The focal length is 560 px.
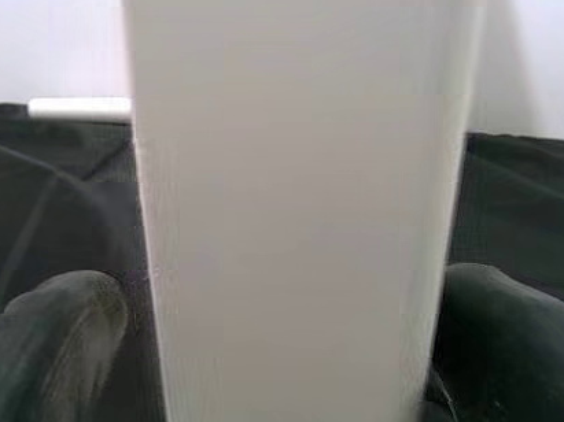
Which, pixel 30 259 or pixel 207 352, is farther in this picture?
pixel 30 259

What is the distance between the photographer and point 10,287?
34.3 centimetres

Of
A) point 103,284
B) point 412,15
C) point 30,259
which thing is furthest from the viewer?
point 30,259

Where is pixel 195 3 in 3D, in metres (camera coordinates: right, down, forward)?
(-0.009, -0.022, 0.060)

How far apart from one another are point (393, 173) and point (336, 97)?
0.036 feet

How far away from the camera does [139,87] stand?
63 mm

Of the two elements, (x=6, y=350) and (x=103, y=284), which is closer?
(x=6, y=350)

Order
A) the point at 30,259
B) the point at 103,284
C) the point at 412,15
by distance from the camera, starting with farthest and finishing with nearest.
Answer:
the point at 30,259, the point at 103,284, the point at 412,15

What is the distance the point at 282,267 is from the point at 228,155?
16 millimetres

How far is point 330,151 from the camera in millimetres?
65

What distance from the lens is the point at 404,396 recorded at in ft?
0.247

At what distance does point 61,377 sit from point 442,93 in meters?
0.058

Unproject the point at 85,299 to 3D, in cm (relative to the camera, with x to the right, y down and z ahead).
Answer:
(-3.0, 1.4, 8.2)

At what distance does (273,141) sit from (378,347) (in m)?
0.030

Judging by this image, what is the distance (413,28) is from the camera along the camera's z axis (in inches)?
2.39

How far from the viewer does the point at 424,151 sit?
65 mm

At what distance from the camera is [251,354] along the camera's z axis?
74mm

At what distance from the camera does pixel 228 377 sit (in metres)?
0.076

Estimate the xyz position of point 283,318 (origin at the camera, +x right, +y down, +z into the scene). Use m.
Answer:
(0.000, 0.014, 0.072)

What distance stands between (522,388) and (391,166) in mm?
32

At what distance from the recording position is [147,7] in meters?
0.060

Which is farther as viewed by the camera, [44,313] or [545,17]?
[545,17]

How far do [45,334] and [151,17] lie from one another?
4.2 cm
